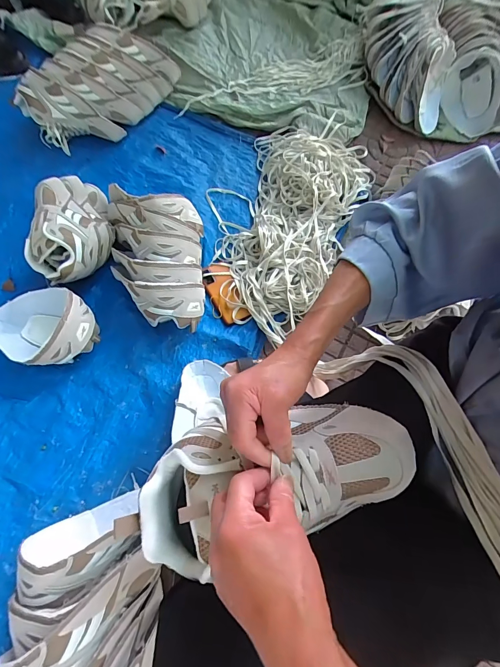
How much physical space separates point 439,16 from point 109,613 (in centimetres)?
167.2

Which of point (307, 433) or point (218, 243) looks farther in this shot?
point (218, 243)

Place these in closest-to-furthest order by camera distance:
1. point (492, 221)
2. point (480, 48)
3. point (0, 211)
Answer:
point (492, 221) < point (0, 211) < point (480, 48)

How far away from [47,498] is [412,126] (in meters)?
1.362

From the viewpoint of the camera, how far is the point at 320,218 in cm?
84.4

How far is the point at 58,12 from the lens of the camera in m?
1.054

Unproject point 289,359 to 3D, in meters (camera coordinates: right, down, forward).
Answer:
(0.034, 0.022, 0.285)

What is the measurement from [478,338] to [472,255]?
0.090 m

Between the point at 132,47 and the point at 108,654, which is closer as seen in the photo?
the point at 108,654

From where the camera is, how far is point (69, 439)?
66.5cm

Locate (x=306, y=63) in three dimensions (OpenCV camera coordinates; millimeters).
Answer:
(190, -907, 1130)

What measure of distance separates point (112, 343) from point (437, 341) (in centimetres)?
62.4

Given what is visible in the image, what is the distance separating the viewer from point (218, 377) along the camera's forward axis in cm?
68.8

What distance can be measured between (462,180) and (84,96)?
3.165ft

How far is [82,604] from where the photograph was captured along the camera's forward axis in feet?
1.413

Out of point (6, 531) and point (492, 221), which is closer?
point (492, 221)

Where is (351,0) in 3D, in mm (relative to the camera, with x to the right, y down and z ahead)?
(369, -1214, 1227)

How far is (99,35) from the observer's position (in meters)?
0.854

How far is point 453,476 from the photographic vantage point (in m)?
0.325

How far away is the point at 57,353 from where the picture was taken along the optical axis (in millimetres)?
646

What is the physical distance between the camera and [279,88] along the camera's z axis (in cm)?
108.8

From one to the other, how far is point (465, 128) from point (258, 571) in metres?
1.354

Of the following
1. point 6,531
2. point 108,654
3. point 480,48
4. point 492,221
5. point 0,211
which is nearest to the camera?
point 492,221
